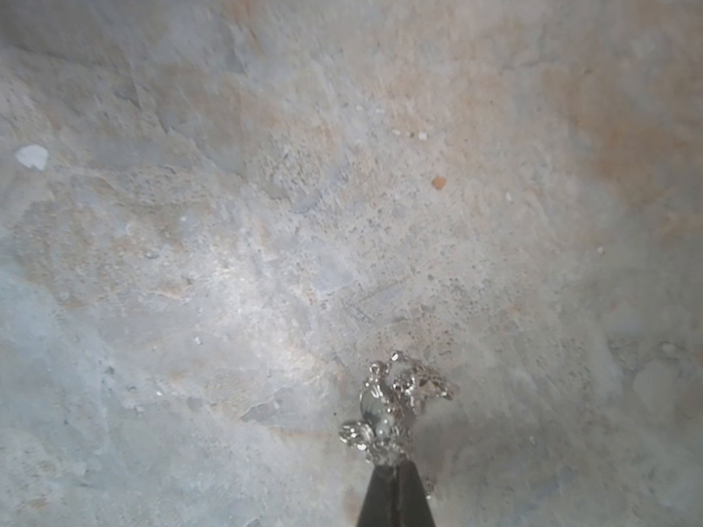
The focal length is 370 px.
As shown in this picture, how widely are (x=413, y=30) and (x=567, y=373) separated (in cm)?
9.9

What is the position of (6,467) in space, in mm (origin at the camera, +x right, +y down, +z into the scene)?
(-115, 64, 138)

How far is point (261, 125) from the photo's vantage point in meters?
0.109

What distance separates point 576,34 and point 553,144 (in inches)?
1.03

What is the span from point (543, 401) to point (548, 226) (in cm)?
4.8

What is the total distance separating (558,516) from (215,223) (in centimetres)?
13.2

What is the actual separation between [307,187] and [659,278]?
101 millimetres

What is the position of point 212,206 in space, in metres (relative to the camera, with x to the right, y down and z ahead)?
(-0.040, -0.016, 0.114)

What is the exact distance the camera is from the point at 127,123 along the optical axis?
11.6 cm

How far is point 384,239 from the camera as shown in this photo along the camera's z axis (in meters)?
0.106

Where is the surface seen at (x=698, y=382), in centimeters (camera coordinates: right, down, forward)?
(9.9, 3.2, 9.5)

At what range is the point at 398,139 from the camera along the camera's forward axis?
10.2 centimetres

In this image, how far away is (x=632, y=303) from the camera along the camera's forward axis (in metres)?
0.096

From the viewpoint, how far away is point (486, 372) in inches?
4.14

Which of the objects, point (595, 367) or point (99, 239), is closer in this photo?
point (595, 367)

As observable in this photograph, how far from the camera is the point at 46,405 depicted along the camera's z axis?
132 mm

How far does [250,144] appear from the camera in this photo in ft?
0.361

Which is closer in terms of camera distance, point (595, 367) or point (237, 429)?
point (595, 367)

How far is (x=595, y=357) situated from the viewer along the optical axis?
0.099m

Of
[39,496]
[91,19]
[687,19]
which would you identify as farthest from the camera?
[39,496]

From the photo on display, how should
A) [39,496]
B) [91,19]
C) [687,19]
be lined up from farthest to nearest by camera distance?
[39,496], [91,19], [687,19]

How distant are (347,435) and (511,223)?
0.077 metres
